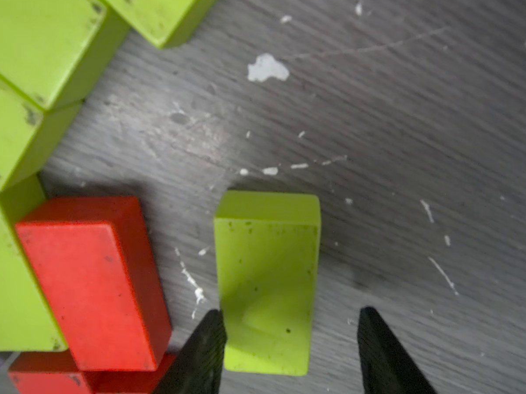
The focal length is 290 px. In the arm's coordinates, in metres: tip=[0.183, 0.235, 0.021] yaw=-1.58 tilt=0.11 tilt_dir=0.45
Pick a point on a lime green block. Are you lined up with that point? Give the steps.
Lime green block: at (266, 275)
Going straight down, the gripper lands at: (300, 321)
Offset right in the image ~ -0.009 m
Offset up in the image ~ 0.019 m
Image right, in the arm's axes = (cos(yaw), sin(yaw)) = (cos(-1.58), sin(-1.58)) = (-0.009, -1.000)
Image up, in the arm's axes = (-sin(yaw), cos(yaw)) = (1.000, -0.009)
Move = offset right * image right + offset up * image up = -0.009 * (-0.009, -1.000) + 0.019 * (1.000, -0.009) = (0.019, 0.009) m
Target = tip + move = (0.183, 0.235) + (0.019, 0.009) = (0.202, 0.244) m
Distance to move = sqrt(0.019**2 + 0.009**2) = 0.021 m
Lined up (within 0.02 m)? 0.021 >= 0.02, so no
